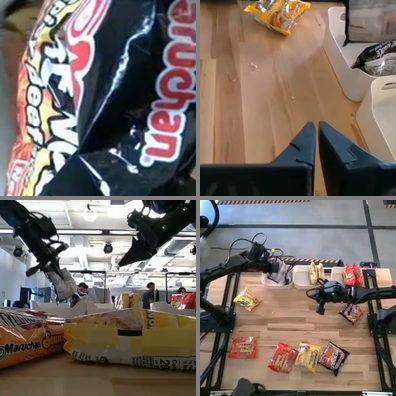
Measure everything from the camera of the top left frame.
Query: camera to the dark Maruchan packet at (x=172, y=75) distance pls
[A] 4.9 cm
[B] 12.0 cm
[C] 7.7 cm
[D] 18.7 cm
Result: C
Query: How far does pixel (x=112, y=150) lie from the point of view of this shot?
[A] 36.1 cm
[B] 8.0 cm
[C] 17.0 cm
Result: B
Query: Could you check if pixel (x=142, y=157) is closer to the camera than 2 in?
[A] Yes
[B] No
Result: B
